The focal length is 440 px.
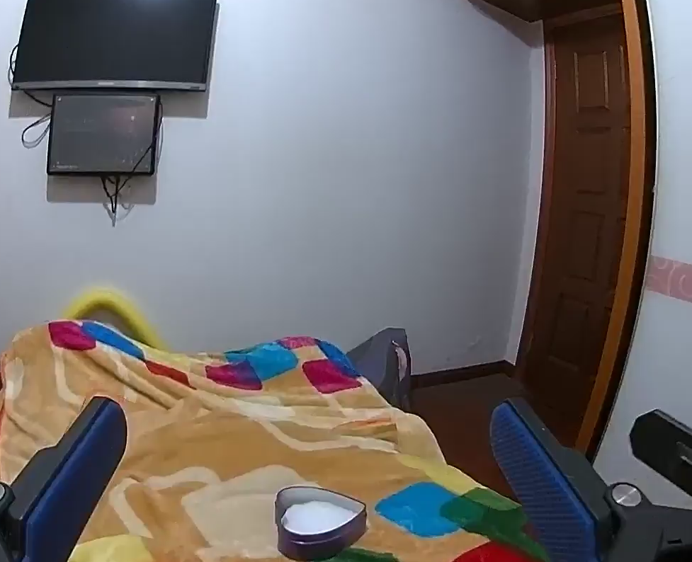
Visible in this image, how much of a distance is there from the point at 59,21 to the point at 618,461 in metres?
2.39

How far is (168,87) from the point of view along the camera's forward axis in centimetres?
131.8

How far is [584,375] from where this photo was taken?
1.88 meters

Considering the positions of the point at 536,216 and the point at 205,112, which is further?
the point at 536,216

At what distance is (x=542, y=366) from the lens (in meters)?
2.15

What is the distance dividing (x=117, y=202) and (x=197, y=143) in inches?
14.41

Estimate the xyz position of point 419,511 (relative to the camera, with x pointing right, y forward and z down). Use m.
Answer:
(0.093, 0.464, 0.274)

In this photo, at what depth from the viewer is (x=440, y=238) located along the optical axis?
2.02 meters

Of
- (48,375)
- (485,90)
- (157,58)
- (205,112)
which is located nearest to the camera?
(48,375)

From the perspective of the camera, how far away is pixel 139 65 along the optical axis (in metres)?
1.25

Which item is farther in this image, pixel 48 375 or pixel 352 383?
pixel 352 383

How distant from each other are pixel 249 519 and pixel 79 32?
155.8 cm

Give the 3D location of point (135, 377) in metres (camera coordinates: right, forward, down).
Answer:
(-0.390, 0.733, 0.183)

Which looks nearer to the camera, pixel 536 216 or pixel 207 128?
pixel 207 128

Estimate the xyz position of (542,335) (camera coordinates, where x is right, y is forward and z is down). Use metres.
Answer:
(1.061, 2.171, 0.289)

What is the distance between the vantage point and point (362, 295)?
6.244 ft

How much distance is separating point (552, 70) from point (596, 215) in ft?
2.73

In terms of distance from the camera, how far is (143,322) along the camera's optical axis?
1.49 m

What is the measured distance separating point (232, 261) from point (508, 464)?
1.60m

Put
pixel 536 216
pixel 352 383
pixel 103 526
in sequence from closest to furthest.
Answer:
pixel 103 526
pixel 352 383
pixel 536 216

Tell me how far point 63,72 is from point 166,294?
0.92 meters

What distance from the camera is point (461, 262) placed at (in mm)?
2108

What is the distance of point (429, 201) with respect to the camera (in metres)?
1.95
